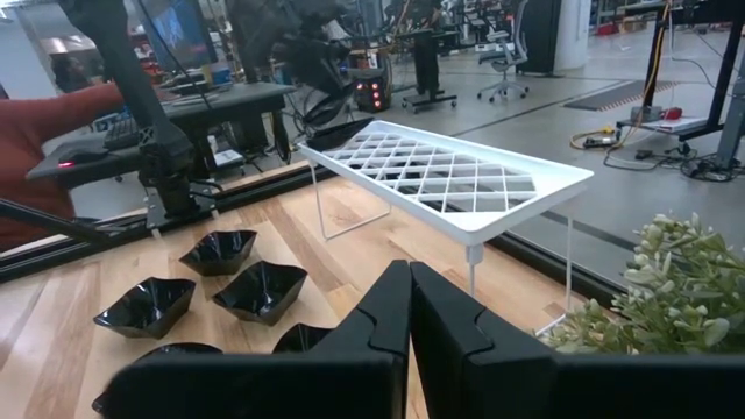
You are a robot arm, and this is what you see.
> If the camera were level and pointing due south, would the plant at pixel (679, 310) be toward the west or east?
west
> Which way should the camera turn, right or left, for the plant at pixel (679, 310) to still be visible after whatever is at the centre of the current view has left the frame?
right
